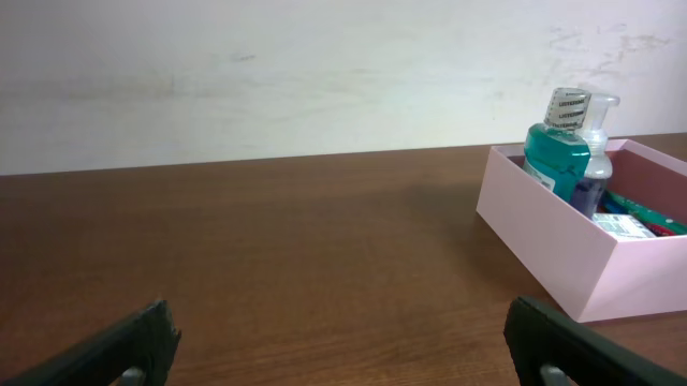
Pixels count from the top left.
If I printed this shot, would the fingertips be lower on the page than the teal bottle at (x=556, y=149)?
Yes.
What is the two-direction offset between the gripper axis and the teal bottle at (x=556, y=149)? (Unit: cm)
20.1 centimeters right and 3.4 centimeters down.
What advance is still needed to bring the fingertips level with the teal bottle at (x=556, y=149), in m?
Approx. 0.244 meters.
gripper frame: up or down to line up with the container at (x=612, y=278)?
Down.
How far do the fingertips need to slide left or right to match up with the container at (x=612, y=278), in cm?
21.7 centimeters right.
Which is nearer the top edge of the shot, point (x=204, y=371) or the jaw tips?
The jaw tips.
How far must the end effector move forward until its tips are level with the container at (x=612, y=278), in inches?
Approx. 5.9 inches.
